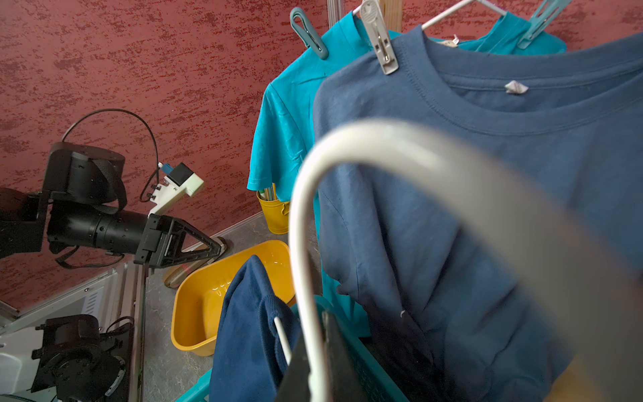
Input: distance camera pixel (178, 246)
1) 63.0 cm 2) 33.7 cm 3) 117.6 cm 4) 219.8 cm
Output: 2) 33.7 cm
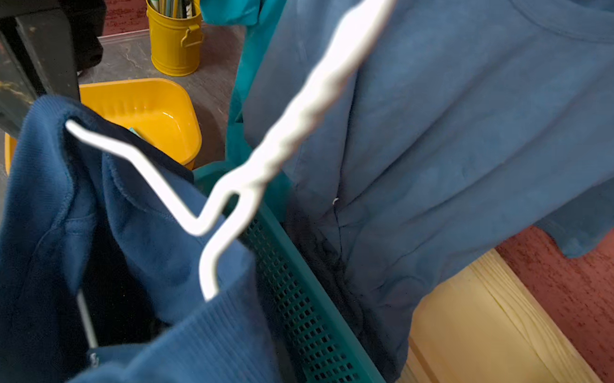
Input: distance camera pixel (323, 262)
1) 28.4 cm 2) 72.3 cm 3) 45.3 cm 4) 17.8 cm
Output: 3) 45.3 cm
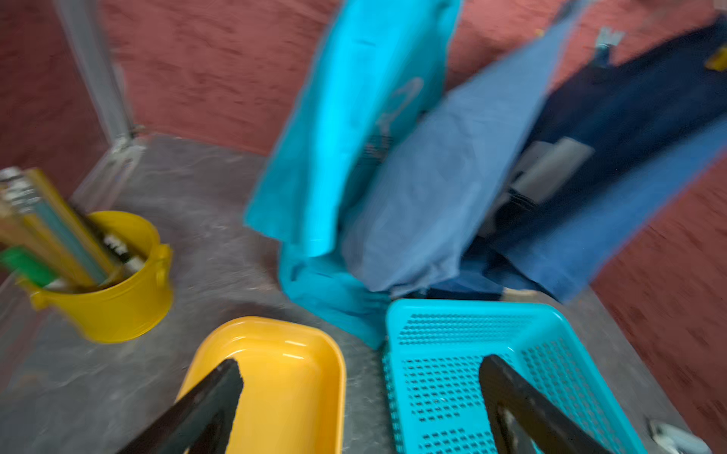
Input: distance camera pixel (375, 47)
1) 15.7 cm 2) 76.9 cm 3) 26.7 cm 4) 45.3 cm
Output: 1) 15.7 cm
